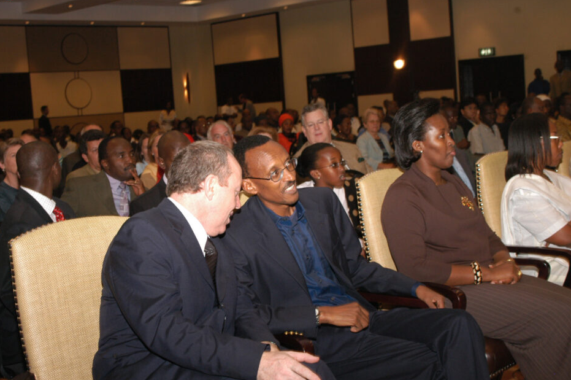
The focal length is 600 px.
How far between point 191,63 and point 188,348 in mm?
17728

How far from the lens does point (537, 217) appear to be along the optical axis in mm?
3069

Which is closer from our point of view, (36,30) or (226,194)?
(226,194)

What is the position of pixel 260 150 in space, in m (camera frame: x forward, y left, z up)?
(2.44, 0.10, 0.16)

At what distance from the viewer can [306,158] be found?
3.87m

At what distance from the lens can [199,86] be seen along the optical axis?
61.8 feet

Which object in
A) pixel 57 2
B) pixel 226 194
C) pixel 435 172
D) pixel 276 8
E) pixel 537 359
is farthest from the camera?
pixel 276 8

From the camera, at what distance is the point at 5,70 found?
1519cm

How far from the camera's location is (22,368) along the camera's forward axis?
2561mm

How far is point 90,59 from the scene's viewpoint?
16587 mm

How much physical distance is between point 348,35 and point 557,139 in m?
12.7

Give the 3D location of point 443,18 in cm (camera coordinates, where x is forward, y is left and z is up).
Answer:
(1377, -361, 392)

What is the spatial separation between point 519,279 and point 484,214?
75cm

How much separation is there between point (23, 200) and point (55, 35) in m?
14.5

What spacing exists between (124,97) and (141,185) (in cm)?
1356

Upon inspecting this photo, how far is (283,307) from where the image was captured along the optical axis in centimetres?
226

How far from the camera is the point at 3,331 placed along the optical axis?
8.44 feet

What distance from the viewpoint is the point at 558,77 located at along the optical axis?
11805 mm

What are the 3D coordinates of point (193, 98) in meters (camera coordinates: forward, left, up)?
(18.76, 2.89, 2.87)

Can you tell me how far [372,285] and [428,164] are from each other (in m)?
0.69

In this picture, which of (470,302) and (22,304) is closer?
(22,304)

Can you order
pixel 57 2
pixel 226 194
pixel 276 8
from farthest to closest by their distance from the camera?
pixel 276 8, pixel 57 2, pixel 226 194

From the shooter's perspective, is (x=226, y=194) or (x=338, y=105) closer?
(x=226, y=194)
